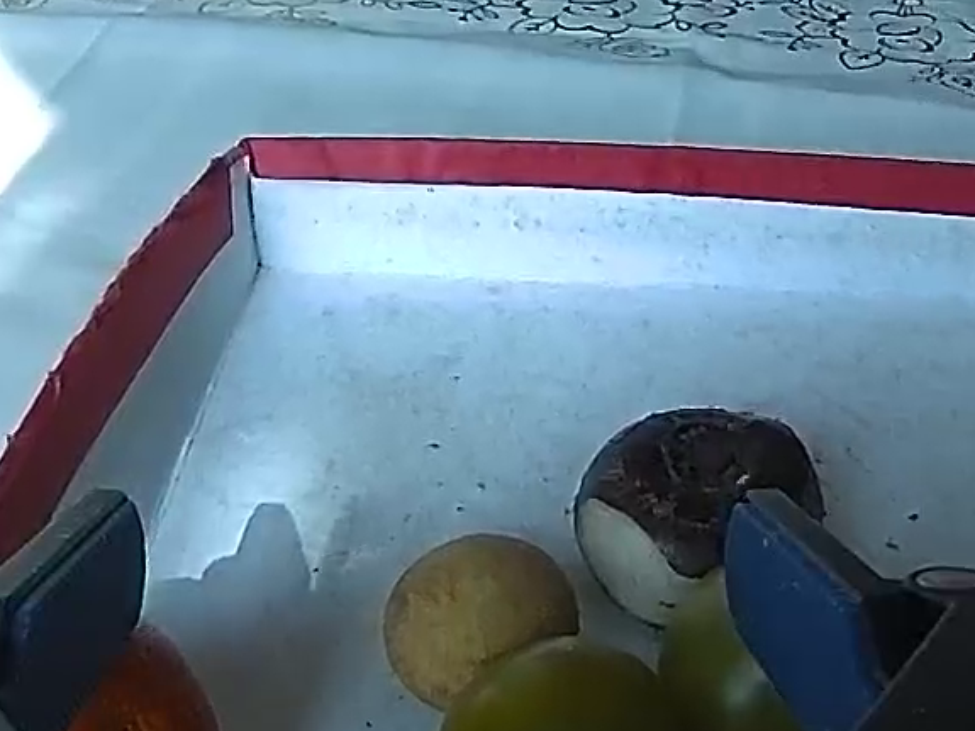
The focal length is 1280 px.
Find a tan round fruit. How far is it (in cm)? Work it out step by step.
Pixel: (479, 613)
Endpoints: (389, 659), (555, 562)
Apparent span = √((555 - 389)² + (659 - 562)²) = 192 px
Real span ≈ 2.9 cm
Distance = focal length · real span / apparent span = 1280 · 2.9 / 192 = 19.3 cm
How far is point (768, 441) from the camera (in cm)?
21.4
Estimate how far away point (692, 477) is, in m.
0.206
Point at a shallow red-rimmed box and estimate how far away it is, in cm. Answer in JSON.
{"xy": [809, 177], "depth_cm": 28.6}
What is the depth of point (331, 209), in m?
0.295
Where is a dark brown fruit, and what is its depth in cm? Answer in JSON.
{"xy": [699, 482], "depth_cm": 20.5}
